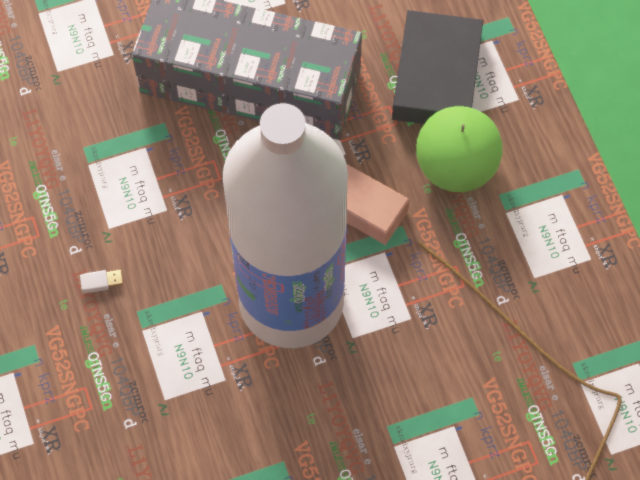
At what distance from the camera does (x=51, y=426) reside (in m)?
1.319

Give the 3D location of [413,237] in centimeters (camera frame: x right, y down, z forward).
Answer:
(7.9, -0.2, 138.6)

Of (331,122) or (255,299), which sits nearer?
(255,299)

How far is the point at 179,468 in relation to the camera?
1305 mm

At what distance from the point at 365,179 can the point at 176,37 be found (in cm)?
20.0

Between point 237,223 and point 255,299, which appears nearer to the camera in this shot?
point 237,223

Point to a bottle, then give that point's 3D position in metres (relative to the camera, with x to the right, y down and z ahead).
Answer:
(287, 228), at (-0.022, -0.008, 1.131)

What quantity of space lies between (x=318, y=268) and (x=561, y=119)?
0.333 metres

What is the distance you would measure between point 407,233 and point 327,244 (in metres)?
0.219

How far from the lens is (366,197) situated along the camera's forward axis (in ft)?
4.502

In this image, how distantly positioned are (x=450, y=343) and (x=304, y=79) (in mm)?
251

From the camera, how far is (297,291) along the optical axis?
1.233 metres

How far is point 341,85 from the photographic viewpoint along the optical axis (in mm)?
1368

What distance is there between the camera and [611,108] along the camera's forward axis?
2.316 m

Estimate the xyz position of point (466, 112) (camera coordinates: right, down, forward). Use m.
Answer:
(0.122, -0.106, 1.363)

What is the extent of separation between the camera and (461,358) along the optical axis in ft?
4.402

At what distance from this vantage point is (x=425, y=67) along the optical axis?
142.1cm

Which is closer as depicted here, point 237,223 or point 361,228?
point 237,223
